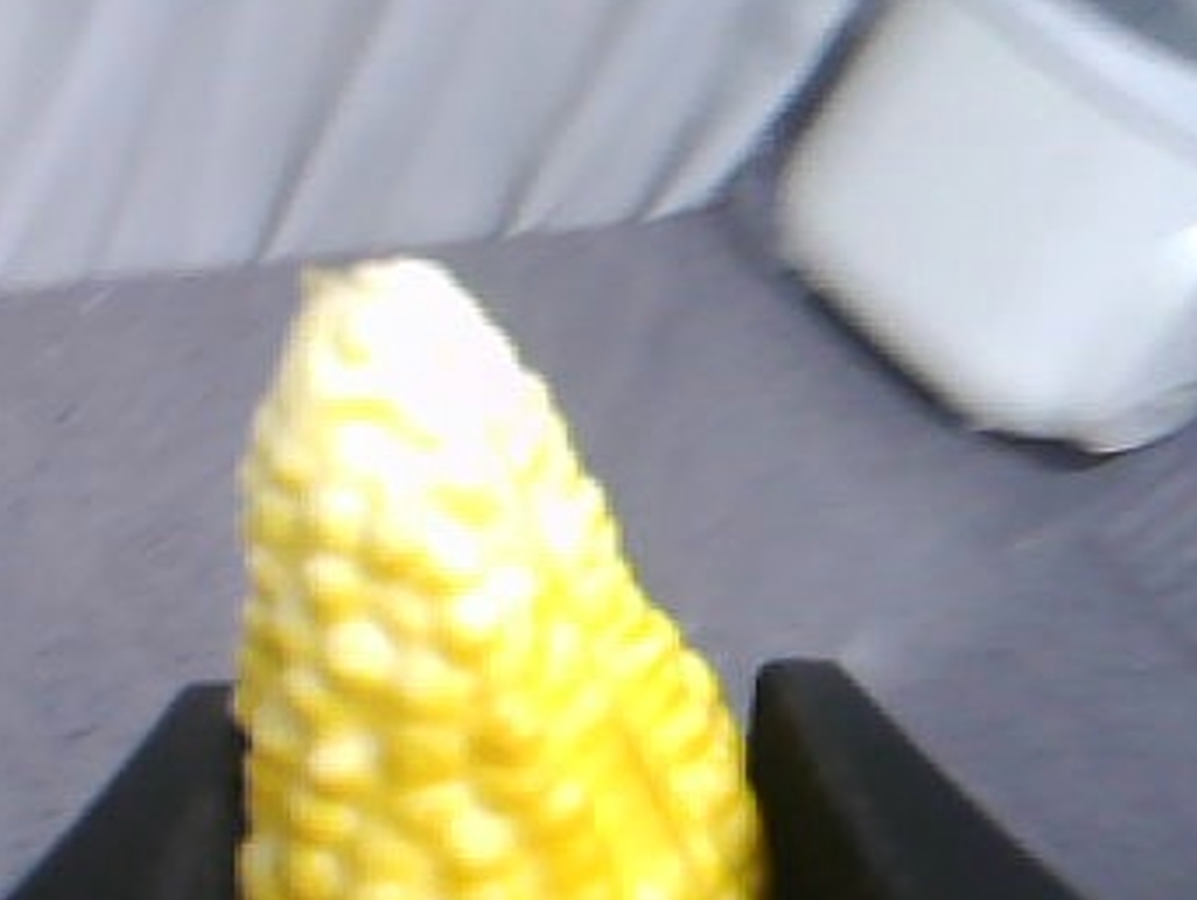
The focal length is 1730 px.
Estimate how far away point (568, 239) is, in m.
0.792
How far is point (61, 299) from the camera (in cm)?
62.2
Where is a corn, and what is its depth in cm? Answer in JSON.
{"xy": [505, 849], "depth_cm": 9.5}
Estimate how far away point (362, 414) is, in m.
0.098
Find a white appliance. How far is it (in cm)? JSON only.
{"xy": [1086, 155], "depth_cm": 72.8}
